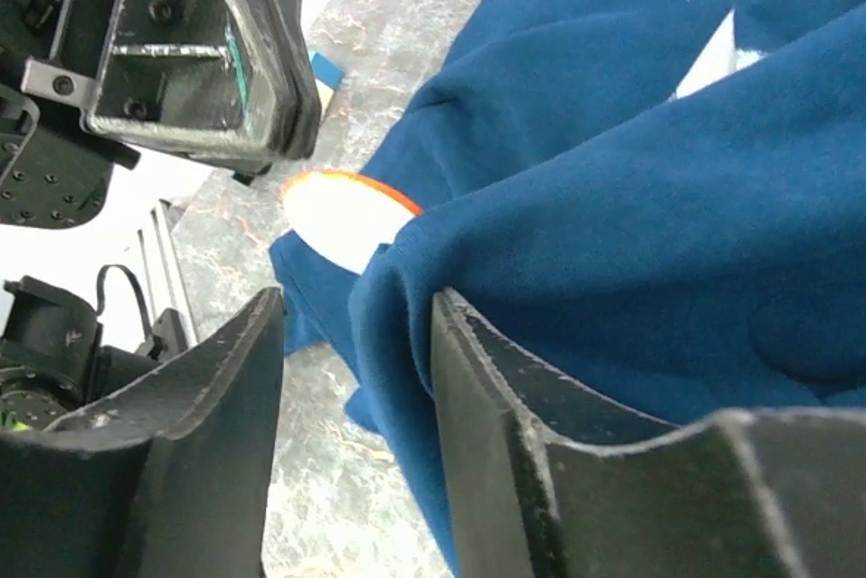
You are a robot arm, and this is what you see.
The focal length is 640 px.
The garment at <718, 240> lies roughly 8.3 cm from the fingertips.
